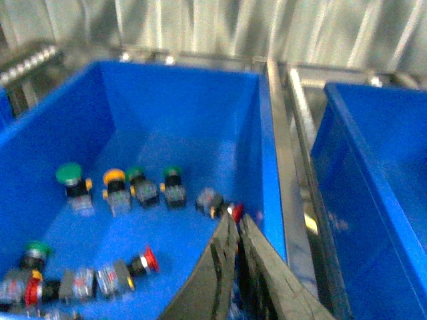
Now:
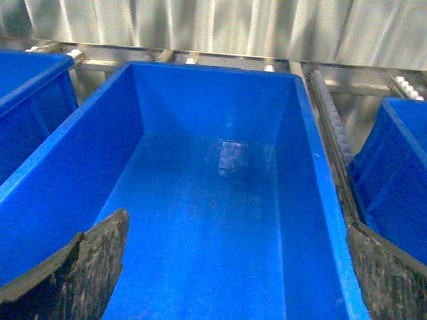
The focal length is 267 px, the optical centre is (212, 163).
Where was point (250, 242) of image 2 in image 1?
hidden
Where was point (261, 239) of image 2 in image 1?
hidden
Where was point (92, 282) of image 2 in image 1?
on the gripper
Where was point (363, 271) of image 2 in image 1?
on the gripper
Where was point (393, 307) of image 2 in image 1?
on the gripper
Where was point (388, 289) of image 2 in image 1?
on the gripper
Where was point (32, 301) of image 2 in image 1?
on the gripper
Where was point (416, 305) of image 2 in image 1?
on the gripper
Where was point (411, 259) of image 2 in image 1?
on the gripper
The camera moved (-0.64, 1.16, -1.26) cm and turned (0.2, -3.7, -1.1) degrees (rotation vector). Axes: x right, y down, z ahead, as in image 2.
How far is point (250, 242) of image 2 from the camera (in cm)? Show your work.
Same point in image 1: hidden, so can't triangulate
Depth ≈ 43.0 cm
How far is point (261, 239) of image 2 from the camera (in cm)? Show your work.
Same point in image 1: hidden, so can't triangulate
Depth ≈ 43.4 cm
